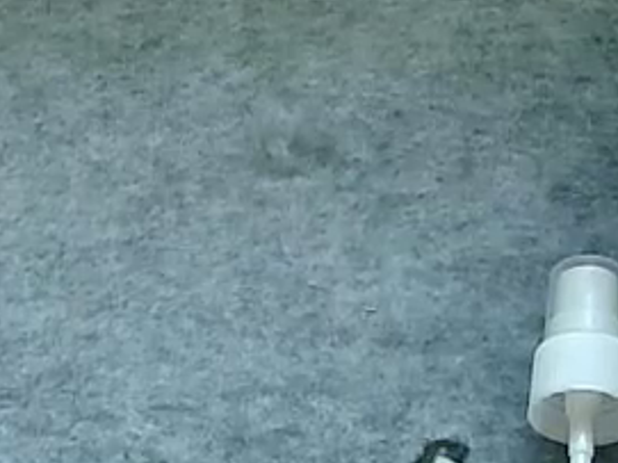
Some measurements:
[request] Taking 20 cm as the threshold, is point (388, 425) beyond it from the camera?
[reply] Yes.
[request] depth of point (459, 44) relative to point (555, 272), how much more
In centimeters, please. Use a full sentence.
[reply] From the viewpoint, point (459, 44) is farther than point (555, 272) by approximately 7.2 cm.
[request] Which has more distance from the camera: point (557, 199) or point (231, 445)? Use a full sentence.
[reply] Between point (231, 445) and point (557, 199), the object deeper in the scene is point (557, 199).
[request] Looking at this photo, is point (7, 185) or point (311, 409) farther from where the picture was taken? Use a full sentence.
[reply] In this photo, of point (7, 185) and point (311, 409), the more distant one is point (7, 185).
